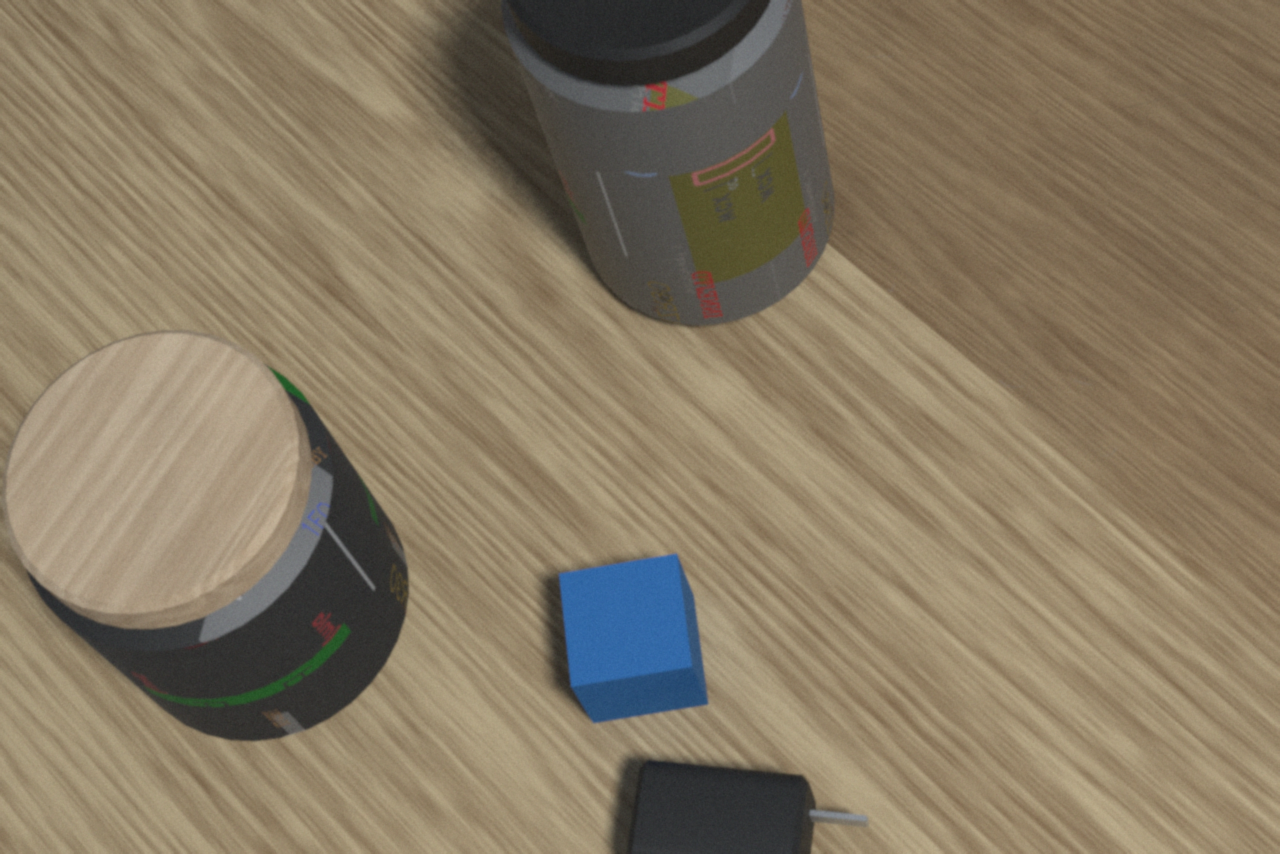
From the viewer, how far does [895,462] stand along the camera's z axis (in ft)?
2.119

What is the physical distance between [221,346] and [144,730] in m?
0.133

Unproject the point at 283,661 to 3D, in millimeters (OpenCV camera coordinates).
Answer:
(-93, 61, 593)

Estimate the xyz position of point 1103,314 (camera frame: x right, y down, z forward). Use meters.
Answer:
(0.133, -0.032, 0.655)

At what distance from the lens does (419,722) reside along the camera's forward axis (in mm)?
636

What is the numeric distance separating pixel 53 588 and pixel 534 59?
0.580ft

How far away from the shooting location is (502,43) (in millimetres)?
728

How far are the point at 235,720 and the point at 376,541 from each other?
62 mm

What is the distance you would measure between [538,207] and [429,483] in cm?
9.5

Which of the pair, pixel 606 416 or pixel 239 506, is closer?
pixel 239 506

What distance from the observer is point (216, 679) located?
0.588 metres

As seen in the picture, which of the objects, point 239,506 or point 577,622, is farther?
point 577,622

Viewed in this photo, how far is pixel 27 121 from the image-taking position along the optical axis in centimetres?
74.6

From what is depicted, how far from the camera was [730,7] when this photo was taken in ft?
1.798

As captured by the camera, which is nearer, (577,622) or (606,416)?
(577,622)

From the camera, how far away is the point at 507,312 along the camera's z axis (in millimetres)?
687

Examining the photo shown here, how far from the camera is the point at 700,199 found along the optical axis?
603 mm
